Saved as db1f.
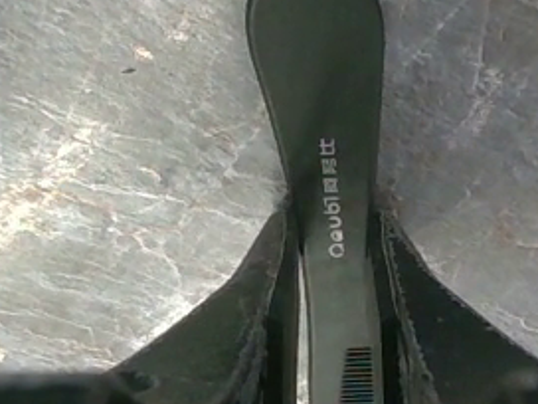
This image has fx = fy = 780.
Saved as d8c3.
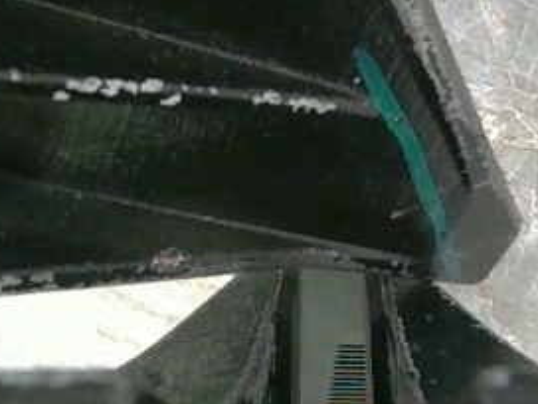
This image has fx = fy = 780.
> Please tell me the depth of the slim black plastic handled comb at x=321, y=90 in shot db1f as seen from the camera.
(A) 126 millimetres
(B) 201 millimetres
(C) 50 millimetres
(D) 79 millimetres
A
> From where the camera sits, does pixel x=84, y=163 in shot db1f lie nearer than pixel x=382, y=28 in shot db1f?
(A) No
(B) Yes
A
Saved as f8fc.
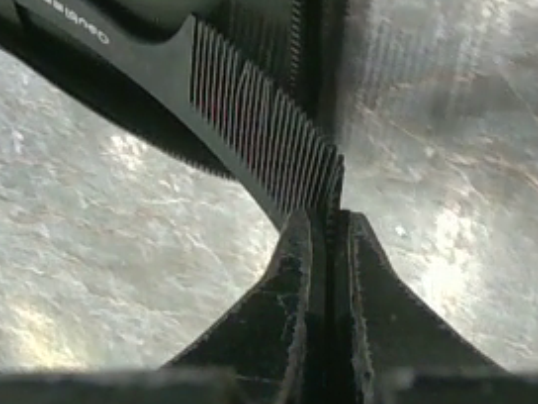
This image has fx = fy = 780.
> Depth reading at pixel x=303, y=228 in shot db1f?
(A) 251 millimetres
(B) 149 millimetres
B
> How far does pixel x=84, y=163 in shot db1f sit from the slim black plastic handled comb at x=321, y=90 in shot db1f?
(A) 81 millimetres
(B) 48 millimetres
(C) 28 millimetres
B
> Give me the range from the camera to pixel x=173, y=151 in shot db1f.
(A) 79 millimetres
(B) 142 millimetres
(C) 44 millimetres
B
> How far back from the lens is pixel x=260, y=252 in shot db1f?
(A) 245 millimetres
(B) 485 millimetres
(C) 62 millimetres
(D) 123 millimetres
D
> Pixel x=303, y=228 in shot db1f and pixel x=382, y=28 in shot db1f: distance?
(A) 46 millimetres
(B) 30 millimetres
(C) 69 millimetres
A
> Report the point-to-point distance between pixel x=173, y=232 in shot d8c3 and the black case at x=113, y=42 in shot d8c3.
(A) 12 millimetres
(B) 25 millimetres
B
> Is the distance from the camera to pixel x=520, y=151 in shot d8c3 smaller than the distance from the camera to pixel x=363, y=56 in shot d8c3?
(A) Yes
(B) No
B
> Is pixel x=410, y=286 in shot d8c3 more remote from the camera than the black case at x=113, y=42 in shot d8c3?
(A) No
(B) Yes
B
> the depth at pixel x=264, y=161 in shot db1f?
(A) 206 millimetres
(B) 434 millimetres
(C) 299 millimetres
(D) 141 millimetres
D
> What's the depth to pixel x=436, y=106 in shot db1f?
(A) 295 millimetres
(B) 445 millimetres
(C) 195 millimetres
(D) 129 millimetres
D
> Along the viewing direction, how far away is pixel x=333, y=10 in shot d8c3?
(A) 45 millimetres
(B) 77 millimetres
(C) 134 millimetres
B
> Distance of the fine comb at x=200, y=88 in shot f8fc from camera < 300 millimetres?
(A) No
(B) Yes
B
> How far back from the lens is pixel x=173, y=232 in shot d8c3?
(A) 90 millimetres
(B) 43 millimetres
A
